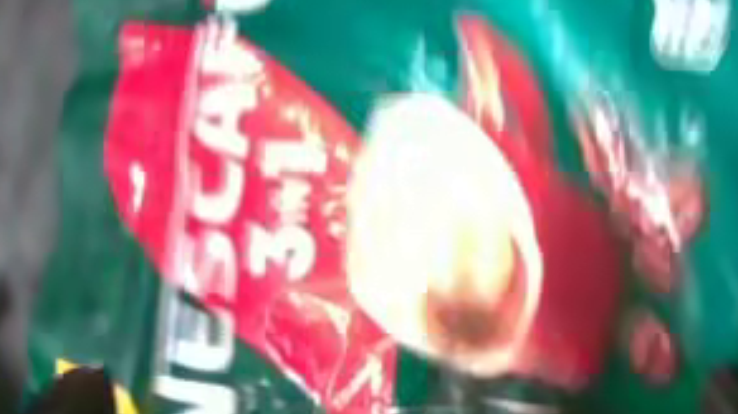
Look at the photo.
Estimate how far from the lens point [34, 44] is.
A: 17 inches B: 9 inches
B
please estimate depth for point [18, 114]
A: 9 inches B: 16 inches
A
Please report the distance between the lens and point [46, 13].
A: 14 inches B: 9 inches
B
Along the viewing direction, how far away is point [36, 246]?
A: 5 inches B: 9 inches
B
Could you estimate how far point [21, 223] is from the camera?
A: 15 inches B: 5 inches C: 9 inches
C
